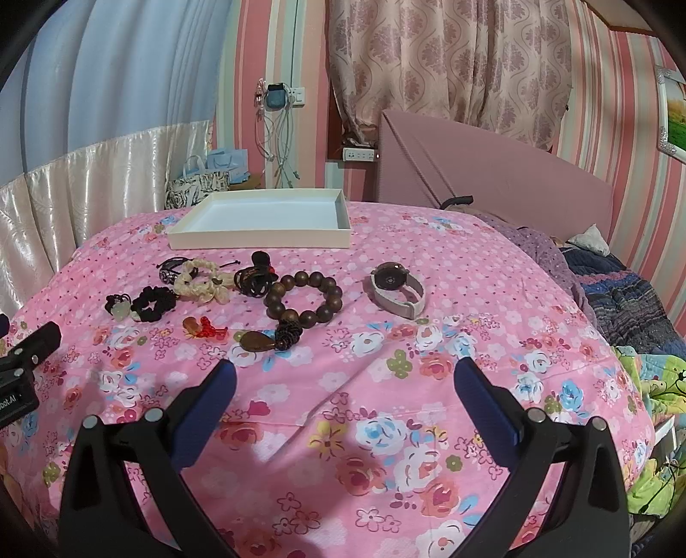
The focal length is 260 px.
If you measured straight from pixel 215,158 to pixel 287,109 with a ruler, what would you get, in inches? Return JSON.
Answer: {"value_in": 15.5}
Need to know if pixel 351,95 is further from the camera than pixel 326,291. Return JSON.
Answer: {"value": true}
Along the viewing direction, how far away is pixel 293,134, in inches? Return JSON.
Answer: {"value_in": 41.8}
I'd like the distance from the camera to pixel 368,79. (in inches) Return JSON.
Answer: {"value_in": 36.0}
Quick sanity check: pixel 275,134 more than 19 inches out from the camera? Return JSON.
Answer: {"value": true}
